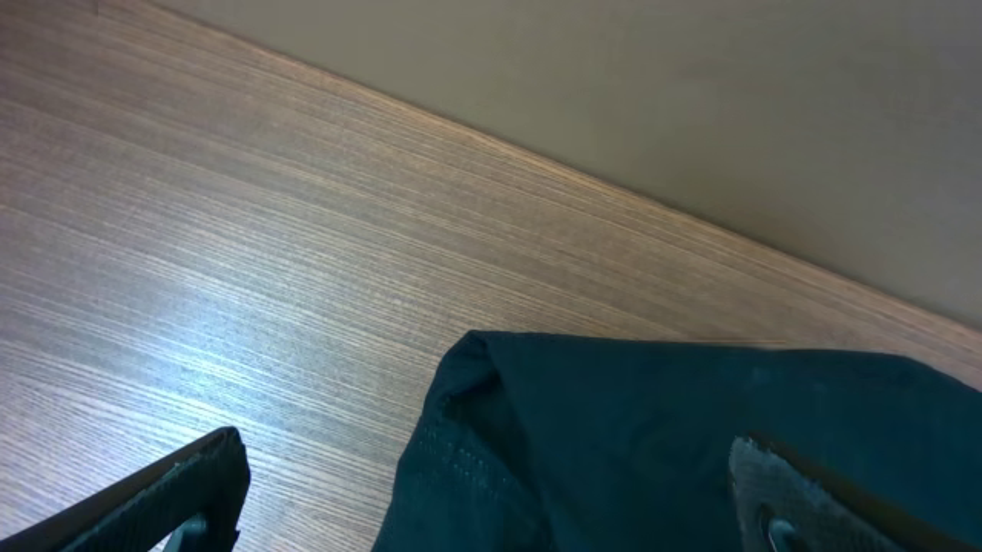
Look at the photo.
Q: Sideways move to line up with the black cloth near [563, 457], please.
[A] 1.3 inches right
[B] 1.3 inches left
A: A
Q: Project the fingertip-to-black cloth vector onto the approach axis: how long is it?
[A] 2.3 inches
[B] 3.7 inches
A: B
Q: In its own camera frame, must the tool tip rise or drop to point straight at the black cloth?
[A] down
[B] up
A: A
